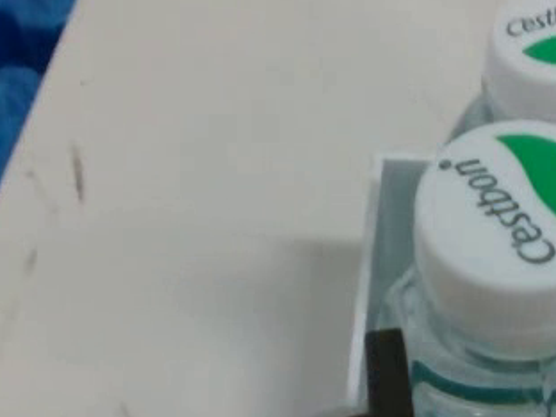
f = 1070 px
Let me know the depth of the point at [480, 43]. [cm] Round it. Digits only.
50

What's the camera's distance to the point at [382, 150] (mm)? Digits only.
473

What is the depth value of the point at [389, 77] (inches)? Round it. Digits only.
20

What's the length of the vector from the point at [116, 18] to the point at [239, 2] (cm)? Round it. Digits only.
6

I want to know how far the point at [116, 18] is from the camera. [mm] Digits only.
541

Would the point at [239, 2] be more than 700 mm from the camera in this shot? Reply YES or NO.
NO

